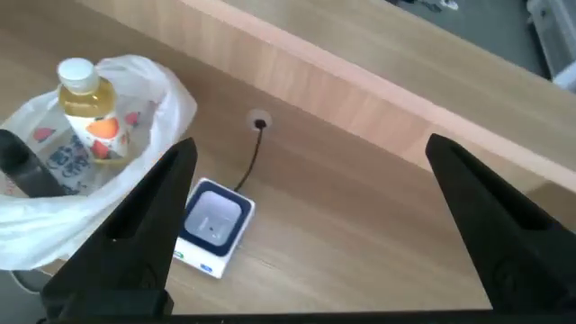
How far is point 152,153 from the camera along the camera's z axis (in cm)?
45.6

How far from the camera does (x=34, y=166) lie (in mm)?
379

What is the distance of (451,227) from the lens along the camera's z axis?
0.61 m

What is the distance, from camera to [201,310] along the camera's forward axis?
410mm

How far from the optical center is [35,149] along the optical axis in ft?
1.46

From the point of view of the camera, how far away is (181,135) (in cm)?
53.0

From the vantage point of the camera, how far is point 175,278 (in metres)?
0.42
